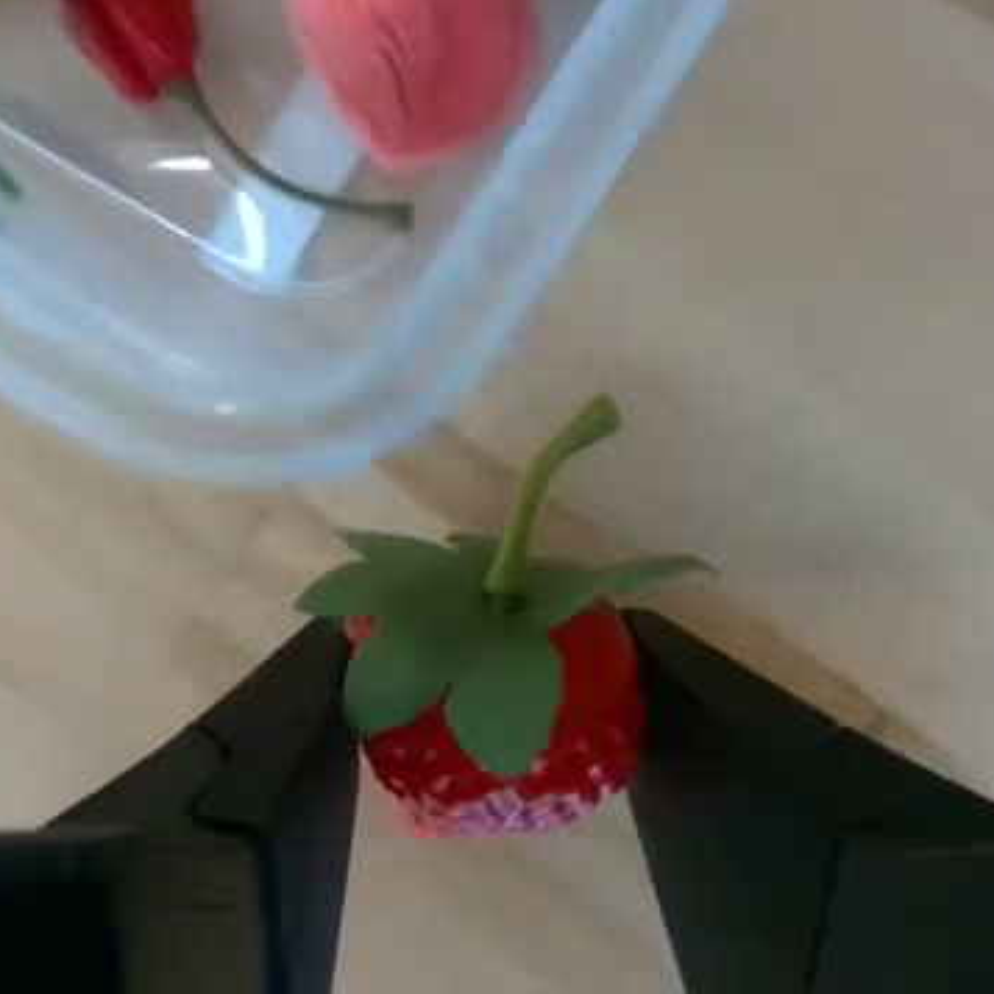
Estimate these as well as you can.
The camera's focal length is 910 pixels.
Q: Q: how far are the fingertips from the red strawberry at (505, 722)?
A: The fingertips are 25 millimeters from the red strawberry at (505, 722).
